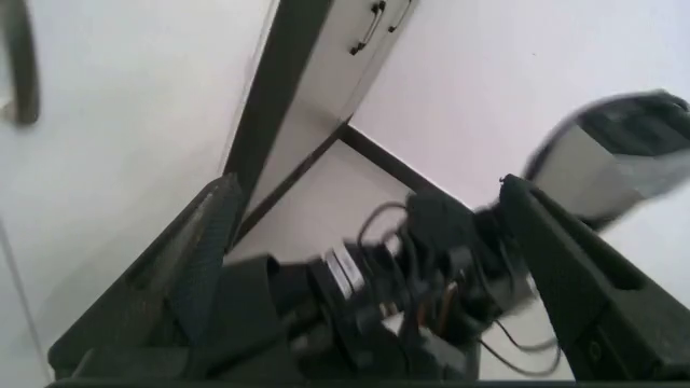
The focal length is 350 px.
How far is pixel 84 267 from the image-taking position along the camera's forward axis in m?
0.20

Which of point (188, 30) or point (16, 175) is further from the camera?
point (188, 30)

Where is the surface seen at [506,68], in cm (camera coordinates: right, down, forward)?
(46.5, -36.9, 98.7)

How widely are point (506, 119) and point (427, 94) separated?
0.815 feet

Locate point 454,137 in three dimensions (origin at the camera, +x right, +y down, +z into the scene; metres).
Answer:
(0.366, -0.199, 1.141)

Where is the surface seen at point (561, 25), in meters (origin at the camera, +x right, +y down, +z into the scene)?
(0.566, -0.447, 0.894)

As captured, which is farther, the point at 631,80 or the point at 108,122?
the point at 631,80

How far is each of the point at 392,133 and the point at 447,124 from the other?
184 mm

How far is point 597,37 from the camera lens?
0.88m

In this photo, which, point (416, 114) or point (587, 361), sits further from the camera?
point (416, 114)

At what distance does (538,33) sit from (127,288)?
1.11 metres

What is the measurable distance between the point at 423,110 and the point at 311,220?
1.643 feet

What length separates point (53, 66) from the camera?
0.466ft

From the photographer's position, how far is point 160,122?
0.714 ft

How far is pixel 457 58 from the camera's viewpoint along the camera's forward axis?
39.95 inches

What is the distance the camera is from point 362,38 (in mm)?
711

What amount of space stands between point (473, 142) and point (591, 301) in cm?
112.9

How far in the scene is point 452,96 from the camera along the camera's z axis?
3.528 ft

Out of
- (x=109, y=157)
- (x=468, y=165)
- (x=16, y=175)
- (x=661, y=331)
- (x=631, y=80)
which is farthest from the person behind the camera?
(x=468, y=165)

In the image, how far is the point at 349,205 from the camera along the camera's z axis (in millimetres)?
1144

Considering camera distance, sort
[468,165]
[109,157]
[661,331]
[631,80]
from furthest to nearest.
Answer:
[468,165] > [631,80] > [109,157] > [661,331]

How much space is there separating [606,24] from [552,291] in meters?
1.08

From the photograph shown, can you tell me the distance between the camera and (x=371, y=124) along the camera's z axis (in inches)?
47.76
